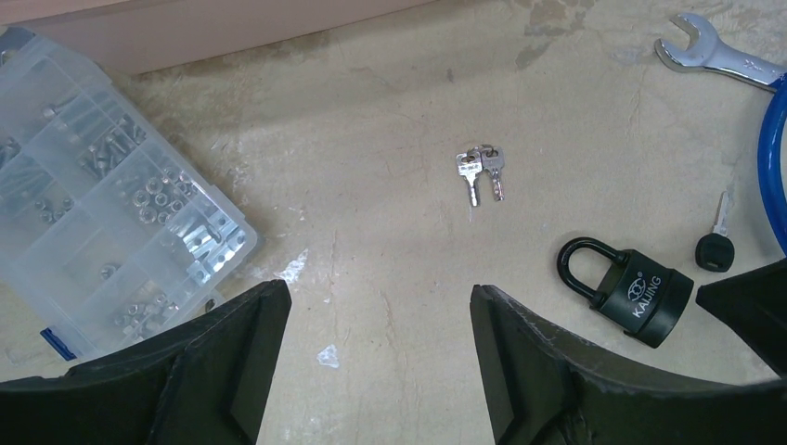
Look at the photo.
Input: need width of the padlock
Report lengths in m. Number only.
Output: 0.052
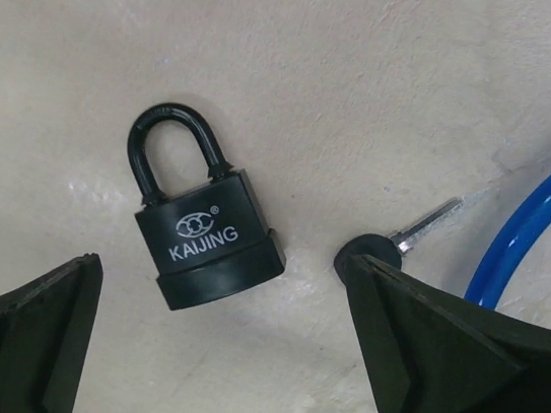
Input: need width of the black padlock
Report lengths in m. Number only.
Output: 0.053
